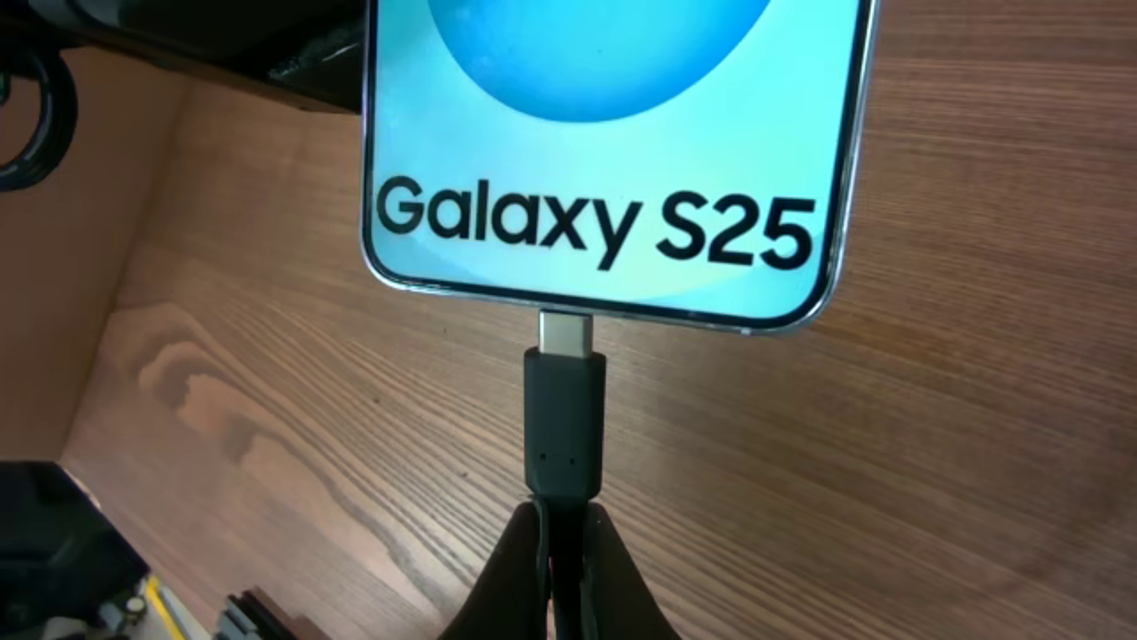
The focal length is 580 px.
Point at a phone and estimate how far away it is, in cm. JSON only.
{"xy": [610, 139], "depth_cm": 8.0}
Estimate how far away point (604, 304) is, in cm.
8.2
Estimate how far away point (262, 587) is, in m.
0.478
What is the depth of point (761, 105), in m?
0.073
